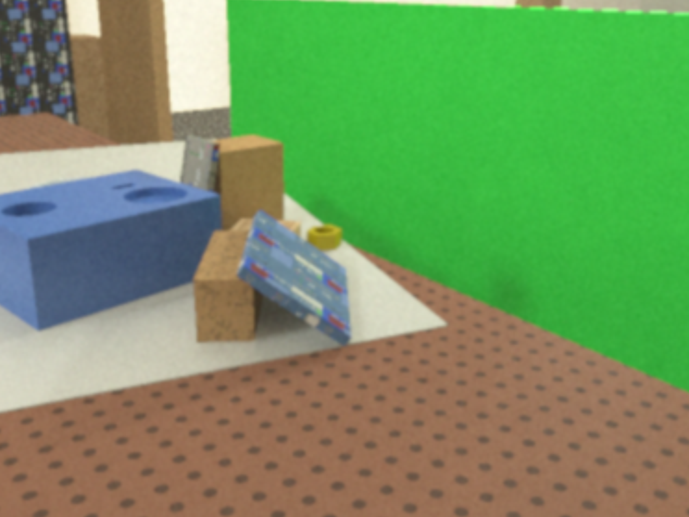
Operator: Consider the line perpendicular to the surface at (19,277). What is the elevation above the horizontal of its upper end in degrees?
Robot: 0°
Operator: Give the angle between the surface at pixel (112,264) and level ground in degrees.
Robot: 90°
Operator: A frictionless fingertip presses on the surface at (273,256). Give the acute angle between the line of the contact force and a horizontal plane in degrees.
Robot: 53°
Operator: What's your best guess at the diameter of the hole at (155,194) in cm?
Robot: 4.5 cm
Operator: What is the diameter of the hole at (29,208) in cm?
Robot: 3.5 cm
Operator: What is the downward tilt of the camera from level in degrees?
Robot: 20°
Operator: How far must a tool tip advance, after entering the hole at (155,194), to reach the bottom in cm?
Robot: 0.7 cm
